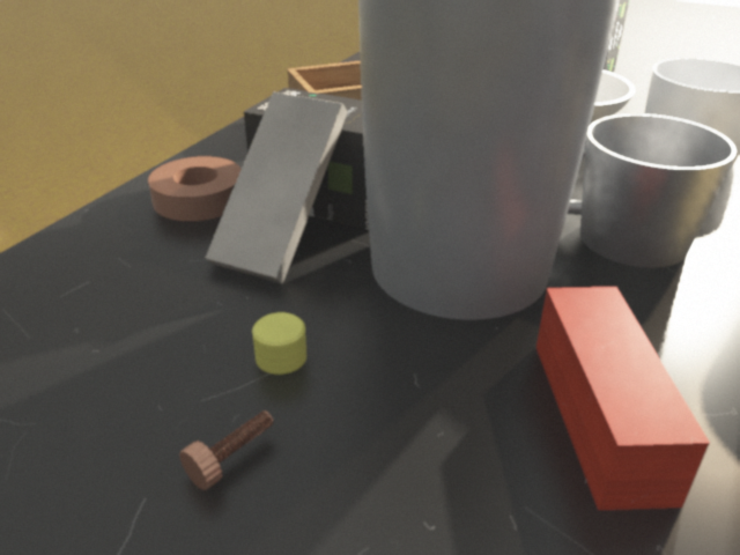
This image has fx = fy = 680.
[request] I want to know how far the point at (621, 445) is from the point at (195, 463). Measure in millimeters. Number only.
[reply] 168
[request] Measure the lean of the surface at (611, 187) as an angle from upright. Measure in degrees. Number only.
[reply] 6
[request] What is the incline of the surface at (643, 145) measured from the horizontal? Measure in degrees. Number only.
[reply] 84
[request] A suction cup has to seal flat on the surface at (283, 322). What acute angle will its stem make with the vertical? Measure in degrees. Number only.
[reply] 0
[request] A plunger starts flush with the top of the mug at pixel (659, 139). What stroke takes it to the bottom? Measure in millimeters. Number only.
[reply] 68
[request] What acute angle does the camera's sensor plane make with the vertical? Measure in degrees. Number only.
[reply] 34
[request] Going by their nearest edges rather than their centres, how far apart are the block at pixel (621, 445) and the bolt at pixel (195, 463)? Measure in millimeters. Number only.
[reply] 136
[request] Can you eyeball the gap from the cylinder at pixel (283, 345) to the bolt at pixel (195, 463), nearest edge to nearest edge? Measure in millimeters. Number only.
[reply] 36
